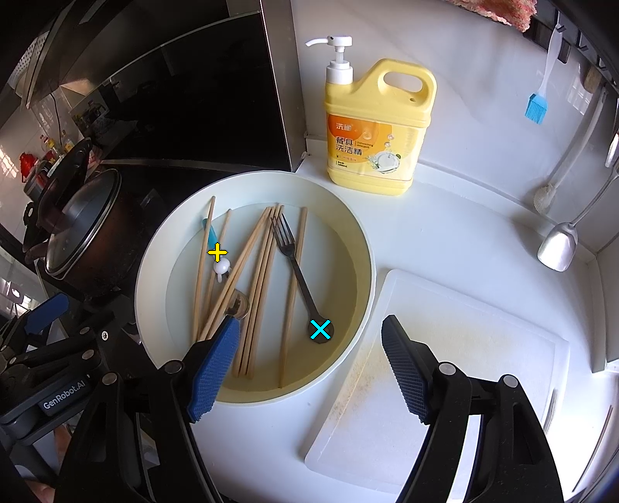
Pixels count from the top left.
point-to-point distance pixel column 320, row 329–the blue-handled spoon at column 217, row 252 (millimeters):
164
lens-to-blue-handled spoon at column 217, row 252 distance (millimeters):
295
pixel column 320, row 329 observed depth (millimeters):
259
